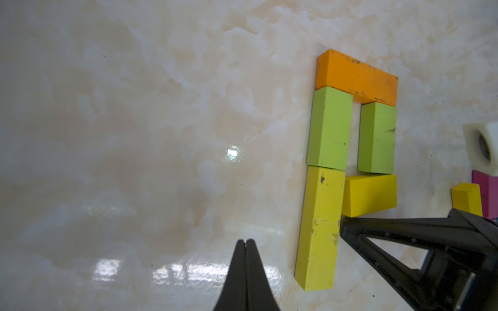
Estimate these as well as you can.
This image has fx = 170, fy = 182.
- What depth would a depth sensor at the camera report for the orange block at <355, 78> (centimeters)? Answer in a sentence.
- I'd say 14.8 centimetres.
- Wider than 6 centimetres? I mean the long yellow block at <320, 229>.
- no
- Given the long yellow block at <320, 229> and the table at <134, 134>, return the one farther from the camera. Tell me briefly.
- the long yellow block
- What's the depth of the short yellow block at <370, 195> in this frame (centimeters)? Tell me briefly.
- About 15.4 centimetres.
